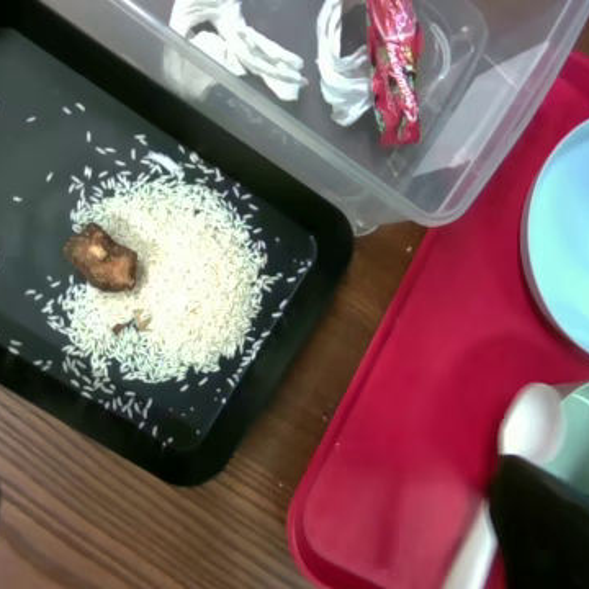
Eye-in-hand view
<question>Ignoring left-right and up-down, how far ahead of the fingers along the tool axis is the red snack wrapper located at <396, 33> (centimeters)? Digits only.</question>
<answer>29.4</answer>
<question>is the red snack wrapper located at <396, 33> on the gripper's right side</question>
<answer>Yes.</answer>
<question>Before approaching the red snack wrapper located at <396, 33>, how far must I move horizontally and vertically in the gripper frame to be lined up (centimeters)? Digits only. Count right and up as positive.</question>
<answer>(9.5, 7.4)</answer>
